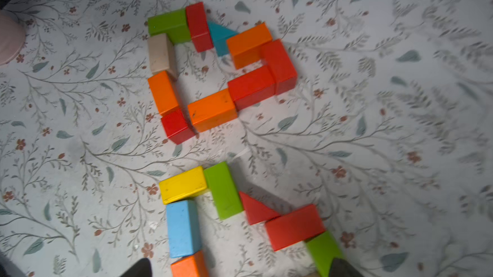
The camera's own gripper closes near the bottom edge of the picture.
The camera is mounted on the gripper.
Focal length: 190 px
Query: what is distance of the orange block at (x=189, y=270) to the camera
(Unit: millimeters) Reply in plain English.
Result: Roughly 212 millimeters.
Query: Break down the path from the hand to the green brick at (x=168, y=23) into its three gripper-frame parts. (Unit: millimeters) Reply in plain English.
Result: The green brick at (x=168, y=23) is 117 millimeters to the left, 136 millimeters up and 285 millimeters forward.
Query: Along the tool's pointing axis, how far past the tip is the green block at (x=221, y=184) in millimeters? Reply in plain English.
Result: Still 129 millimeters.
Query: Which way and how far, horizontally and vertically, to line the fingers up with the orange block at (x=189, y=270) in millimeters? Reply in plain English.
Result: Go 62 millimeters to the left and 108 millimeters down.
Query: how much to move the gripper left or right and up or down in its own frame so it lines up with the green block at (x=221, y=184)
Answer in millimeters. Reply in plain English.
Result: Aligning the claw with the green block at (x=221, y=184) in the gripper's own frame takes 28 millimeters to the left and 36 millimeters down.
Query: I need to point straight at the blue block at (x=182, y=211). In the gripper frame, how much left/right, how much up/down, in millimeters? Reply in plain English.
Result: The alignment correction needed for the blue block at (x=182, y=211) in the end effector's frame is 75 millimeters to the left and 63 millimeters down.
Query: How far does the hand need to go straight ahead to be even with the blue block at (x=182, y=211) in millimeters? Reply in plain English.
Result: Something like 115 millimeters.
